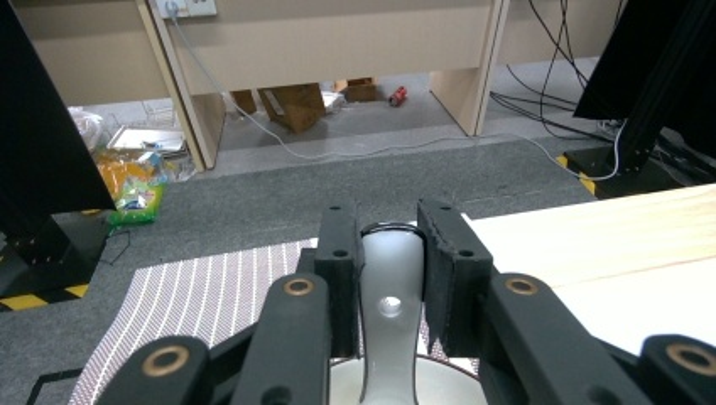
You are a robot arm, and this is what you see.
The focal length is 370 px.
The distance separating the white spoon at (x=389, y=311) and the surface at (x=520, y=51) is roughly 163 centimeters.
In this image, the surface at (x=142, y=237) is behind the white spoon at (x=389, y=311) by roughly 115 centimeters.
The range from the camera to the surface at (x=443, y=124) is 179 centimeters.
From the surface at (x=306, y=37) to the surface at (x=146, y=184) it is 82 centimeters.
Between the surface at (x=443, y=124) and the surface at (x=27, y=29), the distance is 158 centimeters.
